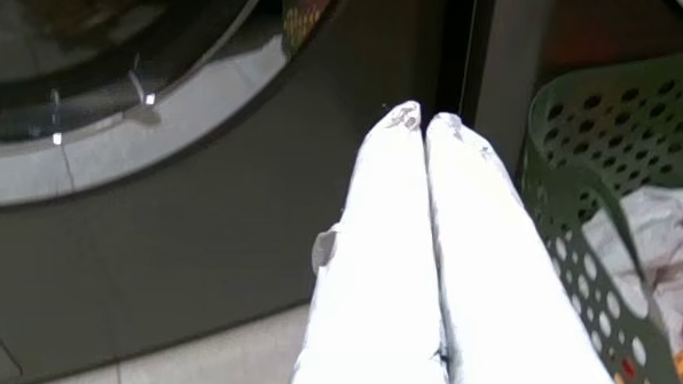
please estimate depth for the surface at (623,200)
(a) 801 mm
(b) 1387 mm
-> a
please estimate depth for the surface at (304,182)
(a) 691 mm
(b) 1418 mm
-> a
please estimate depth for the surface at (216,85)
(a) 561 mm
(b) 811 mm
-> a
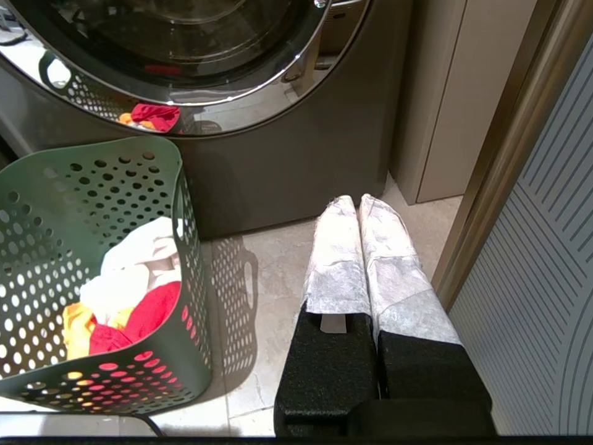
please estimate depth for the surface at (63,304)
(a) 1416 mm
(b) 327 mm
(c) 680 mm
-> c
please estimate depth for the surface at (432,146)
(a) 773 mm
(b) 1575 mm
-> a
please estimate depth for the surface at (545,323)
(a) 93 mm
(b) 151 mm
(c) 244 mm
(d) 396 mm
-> d
